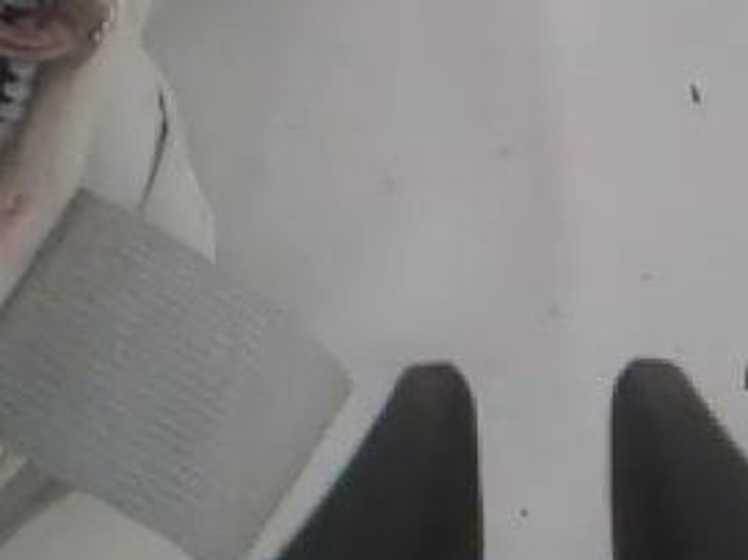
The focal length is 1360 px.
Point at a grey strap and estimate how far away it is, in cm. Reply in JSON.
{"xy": [131, 371], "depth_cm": 20.2}
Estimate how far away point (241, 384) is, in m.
0.210
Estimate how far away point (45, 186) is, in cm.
19.8
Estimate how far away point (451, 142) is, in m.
0.270
